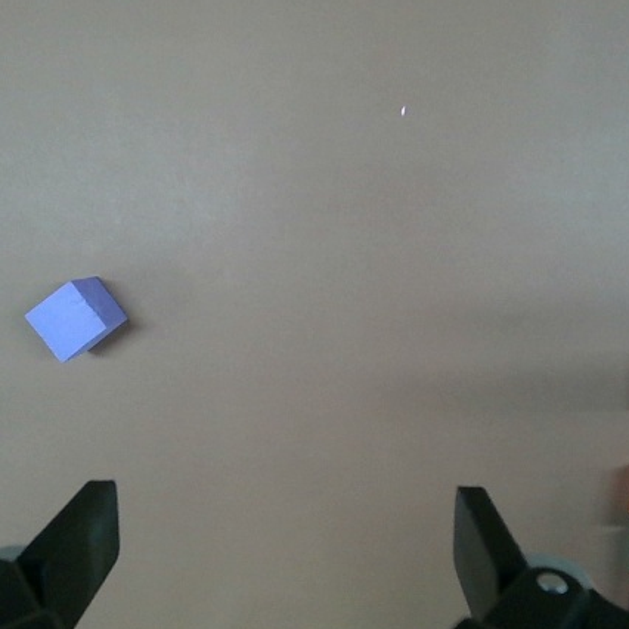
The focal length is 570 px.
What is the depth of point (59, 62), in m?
0.590
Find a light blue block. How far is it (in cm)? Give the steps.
Pixel: (80, 313)
Endpoints: (44, 341), (108, 293)
Size in pixels = sqrt((108 - 44)**2 + (341 - 293)**2) = 80 px
Actual size ~ 7.7 cm
Distance = focal length * actual size / size in pixels = 570 * 7.7 / 80 = 54.9 cm
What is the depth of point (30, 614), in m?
0.087
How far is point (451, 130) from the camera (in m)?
0.595
